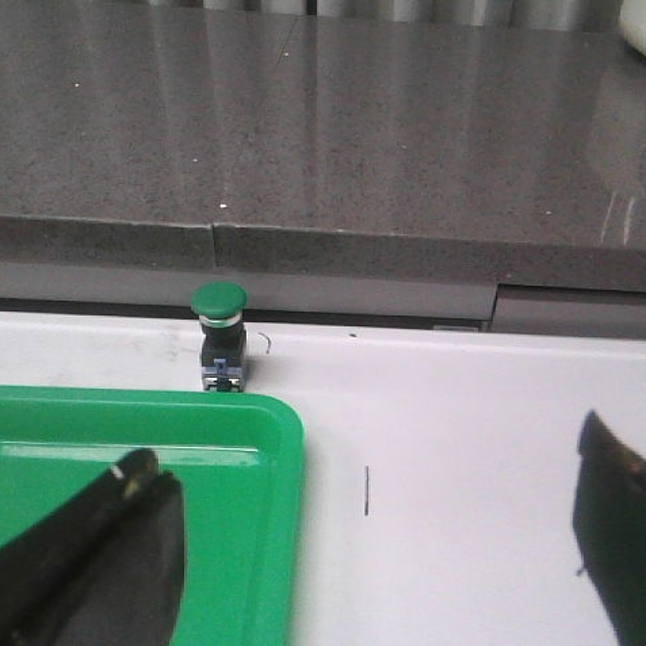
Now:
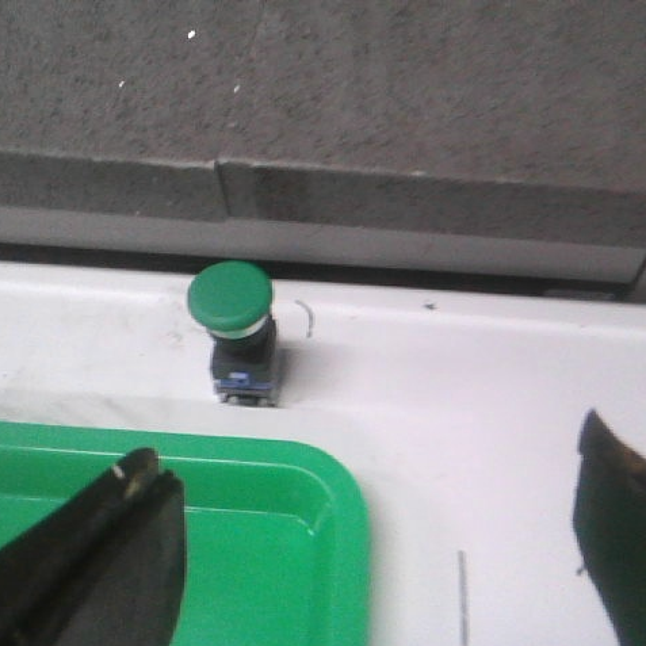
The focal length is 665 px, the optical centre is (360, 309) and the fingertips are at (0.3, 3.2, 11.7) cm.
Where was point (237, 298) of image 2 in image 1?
[222, 300]
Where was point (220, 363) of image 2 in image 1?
[206, 351]
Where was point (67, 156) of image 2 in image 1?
[114, 222]
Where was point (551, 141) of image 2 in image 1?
[426, 215]
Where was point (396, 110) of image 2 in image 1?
[329, 199]
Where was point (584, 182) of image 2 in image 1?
[443, 235]
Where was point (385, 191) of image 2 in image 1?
[320, 243]
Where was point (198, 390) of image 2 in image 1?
[188, 386]
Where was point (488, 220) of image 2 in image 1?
[386, 263]
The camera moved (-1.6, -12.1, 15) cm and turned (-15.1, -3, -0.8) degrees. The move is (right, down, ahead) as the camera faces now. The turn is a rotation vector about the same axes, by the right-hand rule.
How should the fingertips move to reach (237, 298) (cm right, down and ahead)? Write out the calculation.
In image 1: (222, 300)
Lens distortion: small
With the camera's turn undone = (222, 300) rotated by (15.1, 3, 0.8) degrees = (255, 119)
Shift in y = 119 - 298 = -179 px
Pixels from centre = 119 - 309 = -190 px
Depth = (focal length * move down - pixels from centre * move ahead) / shift = (665 * (-12.1) - (-190) * 15) / (-179) = (-8046.5 - (-2850)) / (-179) = -5196.5 / (-179) = 29.0 cm
Right of the camera = (x - centre x) * depth / focal length = (237 - 360) * 29.0 / 665 = -5.4 cm
Down from the camera = (y - centre y) * depth / focal length = (298 - 309) * 29.0 / 665 = -0.5 cm
Offset = (right, down, depth) - fingertips = (-5.4, -0.5, 29.0) - (0.3, 3.2, 11.7) = (-5.7, -3.7, 17.3) cm
Between the fingers? no
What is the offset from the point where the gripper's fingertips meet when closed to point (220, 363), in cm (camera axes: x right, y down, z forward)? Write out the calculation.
In image 1: (206, 351)
Lens distortion: small
With the camera's turn undone = (206, 351) rotated by (15.1, 3, 0.8) degrees = (241, 172)
Shift in y = 172 - 363 = -191 px
Pixels from centre = 172 - 309 = -137 px
Depth = (focal length * move down - pixels from centre * move ahead) / shift = (665 * (-12.1) - (-137) * 15) / (-191) = (-8046.5 - (-2055)) / (-191) = -5991.5 / (-191) = 31.4 cm
Right of the camera = (x - centre x) * depth / focal length = (220 - 360) * 31.4 / 665 = -6.6 cm
Down from the camera = (y - centre y) * depth / focal length = (363 - 309) * 31.4 / 665 = 2.5 cm
Offset = (right, down, depth) - fingertips = (-6.6, 2.5, 31.4) - (0.3, 3.2, 11.7) = (-6.9, -0.7, 19.7) cm
Between the fingers? no
